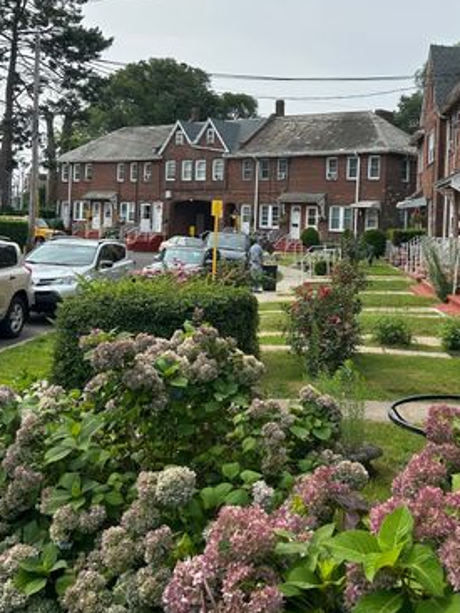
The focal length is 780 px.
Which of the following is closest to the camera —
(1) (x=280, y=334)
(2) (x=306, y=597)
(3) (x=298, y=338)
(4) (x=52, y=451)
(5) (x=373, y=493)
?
(2) (x=306, y=597)

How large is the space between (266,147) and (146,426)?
5305 centimetres

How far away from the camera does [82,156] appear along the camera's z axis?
66933 mm

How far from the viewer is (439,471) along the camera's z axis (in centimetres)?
219

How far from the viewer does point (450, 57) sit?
32.9 metres

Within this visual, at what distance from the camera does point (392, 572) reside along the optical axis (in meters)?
1.80

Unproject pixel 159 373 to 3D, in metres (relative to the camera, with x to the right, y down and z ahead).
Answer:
(-0.31, 0.29, 3.58)

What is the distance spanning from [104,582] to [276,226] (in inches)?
2044

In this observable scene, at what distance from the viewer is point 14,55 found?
152ft

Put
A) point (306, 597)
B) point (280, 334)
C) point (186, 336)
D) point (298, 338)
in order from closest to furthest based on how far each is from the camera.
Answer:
point (306, 597), point (186, 336), point (298, 338), point (280, 334)

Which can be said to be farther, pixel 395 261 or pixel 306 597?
pixel 395 261

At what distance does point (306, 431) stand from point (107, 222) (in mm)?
63465

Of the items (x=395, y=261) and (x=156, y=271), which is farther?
(x=395, y=261)

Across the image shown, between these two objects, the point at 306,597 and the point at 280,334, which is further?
the point at 280,334

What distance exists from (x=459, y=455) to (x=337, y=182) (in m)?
50.1

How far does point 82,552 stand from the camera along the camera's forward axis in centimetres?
337

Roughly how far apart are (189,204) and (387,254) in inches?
945

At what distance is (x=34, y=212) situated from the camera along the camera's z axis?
32.7 metres

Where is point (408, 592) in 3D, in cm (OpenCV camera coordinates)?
(40, 64, 181)

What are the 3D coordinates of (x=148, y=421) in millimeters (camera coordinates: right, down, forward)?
(-373, 524, 3703)

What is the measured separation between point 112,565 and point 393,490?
1.27 m

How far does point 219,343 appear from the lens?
12.8 ft

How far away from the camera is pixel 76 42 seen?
4628cm
